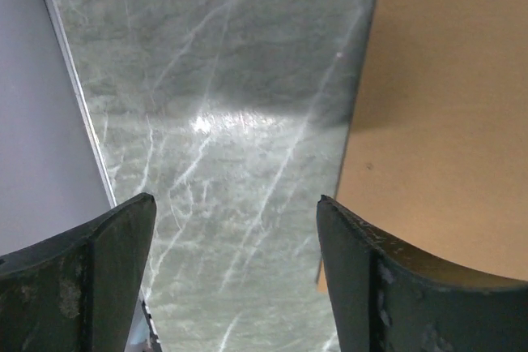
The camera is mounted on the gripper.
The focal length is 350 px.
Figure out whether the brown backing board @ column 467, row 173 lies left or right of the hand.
right
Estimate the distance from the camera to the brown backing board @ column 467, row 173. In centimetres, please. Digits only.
19.0
